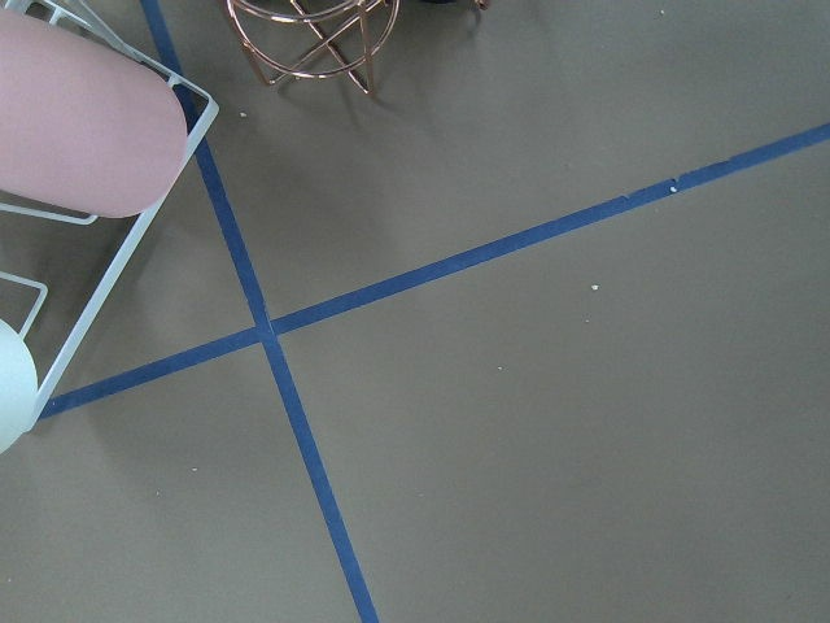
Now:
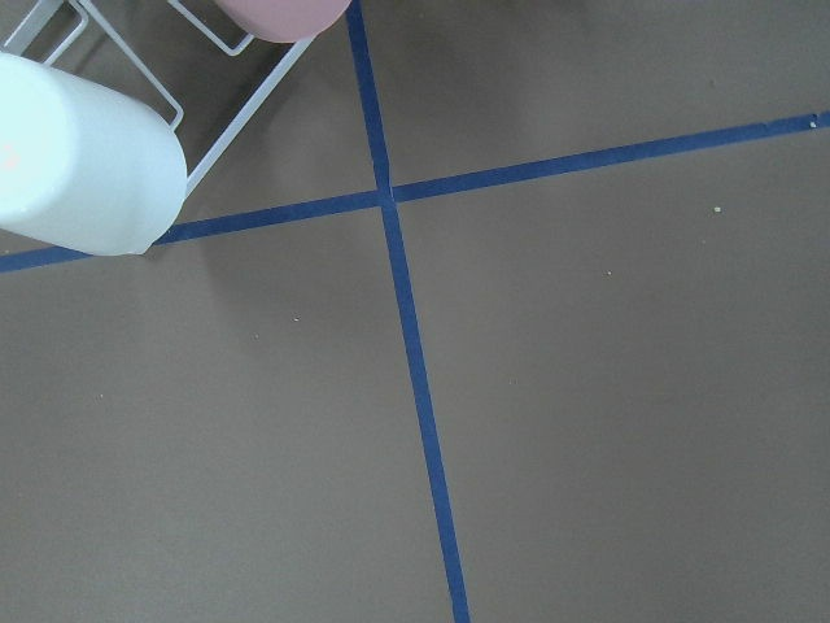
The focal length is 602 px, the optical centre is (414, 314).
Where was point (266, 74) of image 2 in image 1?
[127, 232]
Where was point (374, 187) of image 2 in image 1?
[252, 324]
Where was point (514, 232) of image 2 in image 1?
[399, 345]
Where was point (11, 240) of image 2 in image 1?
out of view
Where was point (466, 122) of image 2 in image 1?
[333, 245]
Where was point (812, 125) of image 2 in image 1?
[672, 190]
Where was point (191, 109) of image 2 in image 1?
[54, 282]
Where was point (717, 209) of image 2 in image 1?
[595, 286]
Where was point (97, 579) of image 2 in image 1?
out of view
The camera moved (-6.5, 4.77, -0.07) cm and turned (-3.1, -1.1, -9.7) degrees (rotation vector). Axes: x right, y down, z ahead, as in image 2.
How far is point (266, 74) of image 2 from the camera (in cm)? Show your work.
Match in image 1: (127, 232)
Lens distortion: small
With the camera's turn undone = (127, 232) rotated by (3.1, 1.1, 9.7) degrees = (159, 153)
Disparity in x = 159 - 266 = -107 px
Pixels from centre = 159 - 414 = -255 px
Depth = (focal length · move right - pixels from centre · move ahead) / disparity = (602 · (-6.5) - (-255) · (-0.07)) / (-107) = (-3913 - 17.85) / (-107) = -3930.85 / (-107) = 36.7 cm
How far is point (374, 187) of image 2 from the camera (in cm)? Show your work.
Match in image 1: (252, 324)
Lens distortion: small
With the camera's turn undone = (252, 324) rotated by (3.1, 1.1, 9.7) degrees = (267, 265)
Disparity in x = 267 - 374 = -107 px
Pixels from centre = 267 - 414 = -147 px
Depth = (focal length · move right - pixels from centre · move ahead) / disparity = (602 · (-6.5) - (-147) · (-0.07)) / (-107) = (-3913 - 10.29) / (-107) = -3923.29 / (-107) = 36.7 cm
